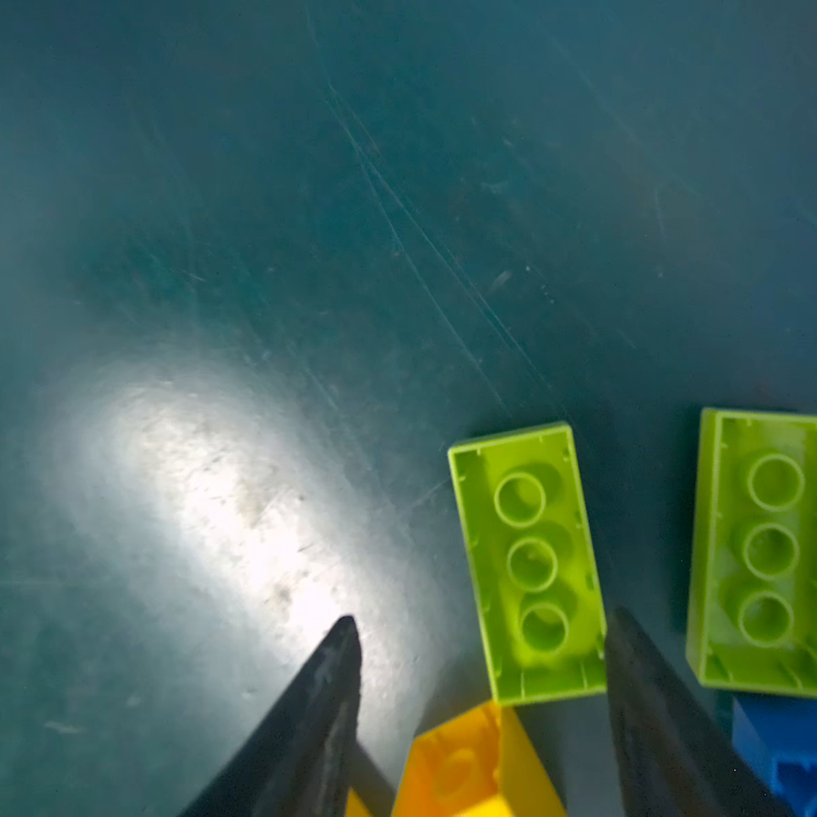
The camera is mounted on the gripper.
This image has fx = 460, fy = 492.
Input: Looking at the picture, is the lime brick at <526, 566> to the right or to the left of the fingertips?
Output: right
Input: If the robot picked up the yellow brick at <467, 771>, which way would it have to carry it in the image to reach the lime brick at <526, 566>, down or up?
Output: up
